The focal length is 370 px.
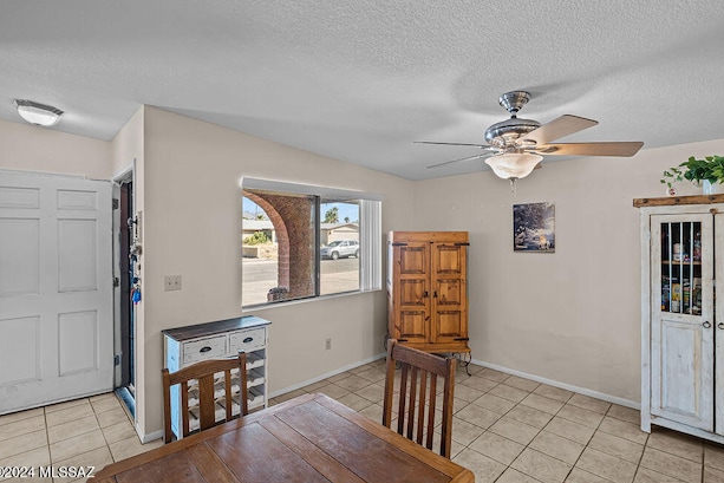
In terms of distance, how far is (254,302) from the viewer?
3498mm

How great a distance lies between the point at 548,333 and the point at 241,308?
3.16 m

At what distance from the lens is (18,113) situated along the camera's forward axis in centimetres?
286

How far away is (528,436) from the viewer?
285 centimetres

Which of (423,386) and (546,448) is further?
(546,448)

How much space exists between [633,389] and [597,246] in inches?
53.3

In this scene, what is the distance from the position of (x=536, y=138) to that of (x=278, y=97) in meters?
1.60

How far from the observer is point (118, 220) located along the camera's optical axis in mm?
3639

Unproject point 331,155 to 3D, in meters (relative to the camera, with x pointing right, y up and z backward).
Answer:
(-0.32, 0.91, -3.85)

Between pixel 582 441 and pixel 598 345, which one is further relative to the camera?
pixel 598 345

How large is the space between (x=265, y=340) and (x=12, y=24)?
93.1 inches

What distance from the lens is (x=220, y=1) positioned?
1.43m

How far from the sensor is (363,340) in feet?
14.6

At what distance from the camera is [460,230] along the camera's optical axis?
4.57 metres

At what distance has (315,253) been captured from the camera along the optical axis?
4.09 m

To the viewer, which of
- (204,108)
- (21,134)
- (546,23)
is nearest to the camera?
(546,23)

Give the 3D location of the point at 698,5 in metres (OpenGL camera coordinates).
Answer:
(1.25, 0.88, -1.34)

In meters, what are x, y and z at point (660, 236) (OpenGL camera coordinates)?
(2.32, 0.04, -2.80)

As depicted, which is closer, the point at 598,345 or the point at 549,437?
the point at 549,437

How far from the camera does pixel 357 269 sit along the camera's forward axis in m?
4.54

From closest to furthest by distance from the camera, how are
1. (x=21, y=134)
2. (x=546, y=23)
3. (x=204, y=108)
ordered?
(x=546, y=23) < (x=204, y=108) < (x=21, y=134)

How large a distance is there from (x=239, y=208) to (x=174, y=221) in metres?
0.55

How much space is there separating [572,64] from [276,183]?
98.7 inches
